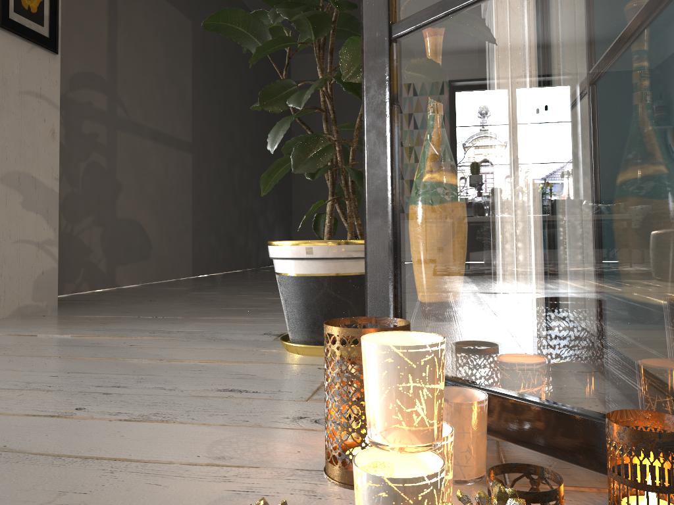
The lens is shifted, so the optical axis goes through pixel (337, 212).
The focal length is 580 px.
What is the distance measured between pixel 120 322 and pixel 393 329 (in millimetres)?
1738

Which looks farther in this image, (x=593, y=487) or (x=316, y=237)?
(x=316, y=237)

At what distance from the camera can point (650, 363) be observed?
65cm

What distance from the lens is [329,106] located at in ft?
5.20

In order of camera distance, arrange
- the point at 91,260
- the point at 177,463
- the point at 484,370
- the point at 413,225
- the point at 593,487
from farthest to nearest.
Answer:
the point at 91,260 → the point at 413,225 → the point at 484,370 → the point at 177,463 → the point at 593,487

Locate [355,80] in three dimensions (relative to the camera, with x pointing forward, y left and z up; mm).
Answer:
(1253, -40, 285)

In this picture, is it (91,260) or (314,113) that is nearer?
(91,260)

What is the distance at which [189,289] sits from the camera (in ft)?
12.2

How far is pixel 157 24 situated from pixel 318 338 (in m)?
3.82

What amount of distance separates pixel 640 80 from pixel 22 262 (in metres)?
2.49

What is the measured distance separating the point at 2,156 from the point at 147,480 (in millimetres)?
2082

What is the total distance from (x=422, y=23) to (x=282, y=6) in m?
0.68

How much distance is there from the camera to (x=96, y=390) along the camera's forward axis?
46.0 inches

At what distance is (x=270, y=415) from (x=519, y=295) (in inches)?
18.3

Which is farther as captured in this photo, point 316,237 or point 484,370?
point 316,237

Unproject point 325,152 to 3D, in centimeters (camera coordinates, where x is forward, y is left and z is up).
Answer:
(150, 3, 16)

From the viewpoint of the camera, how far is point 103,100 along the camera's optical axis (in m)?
3.83

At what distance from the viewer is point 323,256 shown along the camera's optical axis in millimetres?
1446

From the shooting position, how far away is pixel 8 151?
94.7 inches

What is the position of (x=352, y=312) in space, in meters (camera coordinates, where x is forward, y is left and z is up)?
(1.49, -0.04, -0.25)

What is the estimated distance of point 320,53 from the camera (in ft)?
5.32

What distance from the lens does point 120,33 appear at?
13.3 ft

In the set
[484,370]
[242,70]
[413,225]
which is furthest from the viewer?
[242,70]
